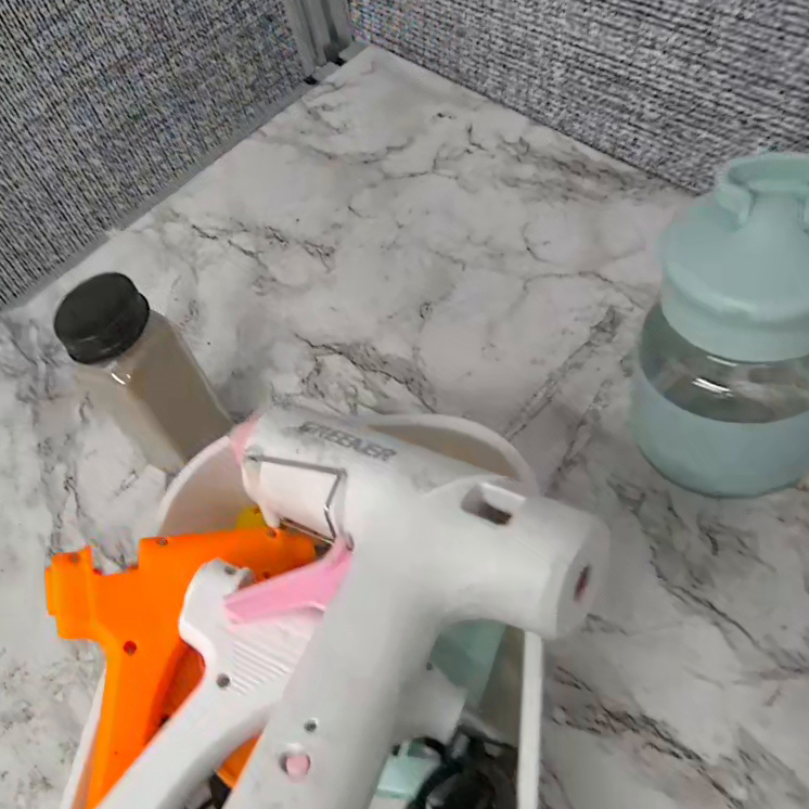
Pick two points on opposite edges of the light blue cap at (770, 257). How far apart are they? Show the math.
Physical size ≈ 6.9 cm
Edge pixels: (767, 361), (775, 153)
Size in pixels = √((775 - 767)² + (361 - 153)²) = 208 px
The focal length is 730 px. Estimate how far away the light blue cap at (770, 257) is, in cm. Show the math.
Distance from the camera = focal length · physical size / size in pixels = 730 · 6.9 / 208 = 24.2 cm
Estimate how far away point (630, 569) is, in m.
0.320
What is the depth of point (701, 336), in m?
0.265
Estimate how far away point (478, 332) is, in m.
0.413
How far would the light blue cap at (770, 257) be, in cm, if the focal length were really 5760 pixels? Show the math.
Distance from the camera = focal length · physical size / size in pixels = 5760 · 6.9 / 208 = 191.1 cm
